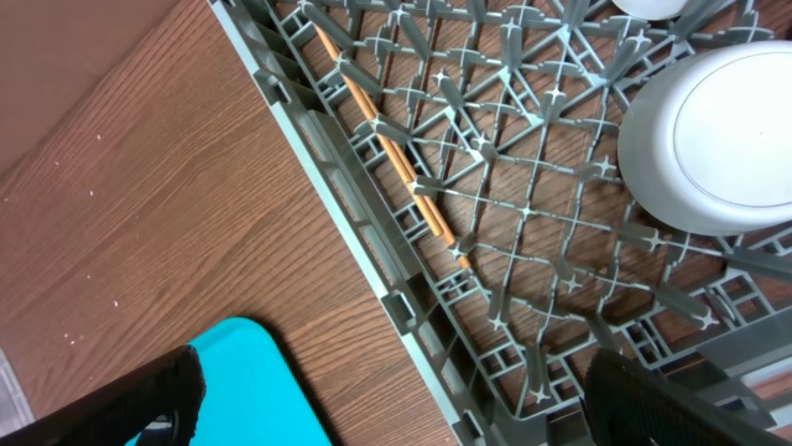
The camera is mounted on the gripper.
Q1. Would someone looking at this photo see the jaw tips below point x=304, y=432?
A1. no

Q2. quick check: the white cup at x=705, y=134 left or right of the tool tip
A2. right

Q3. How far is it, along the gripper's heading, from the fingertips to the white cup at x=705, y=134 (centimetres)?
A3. ~12.6 cm

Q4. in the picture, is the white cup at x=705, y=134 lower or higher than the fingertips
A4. higher

